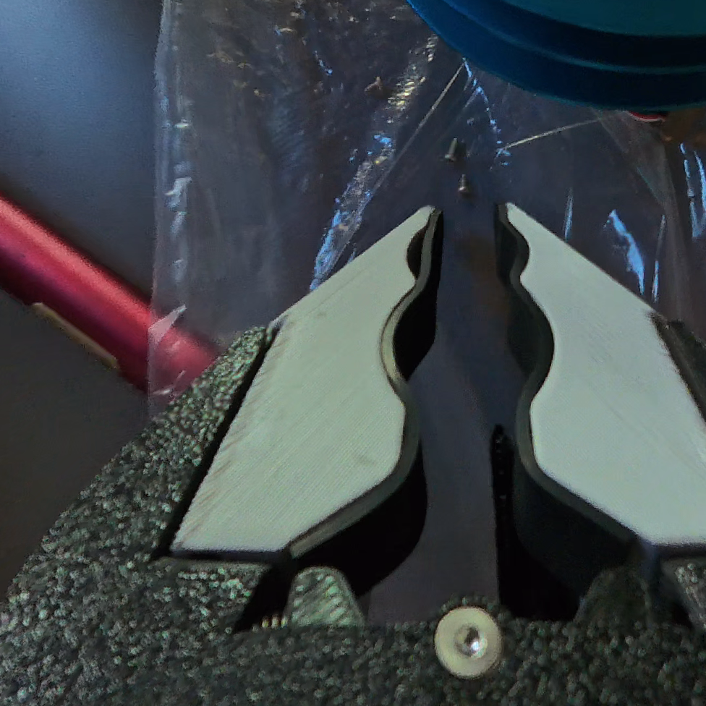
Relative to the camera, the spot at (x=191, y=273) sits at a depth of 17.5 cm.
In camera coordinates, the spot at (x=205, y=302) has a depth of 17.4 cm.
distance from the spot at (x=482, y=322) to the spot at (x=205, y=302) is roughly 7.7 cm
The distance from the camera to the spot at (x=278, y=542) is 7.0 cm.
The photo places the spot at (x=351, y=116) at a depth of 16.1 cm.
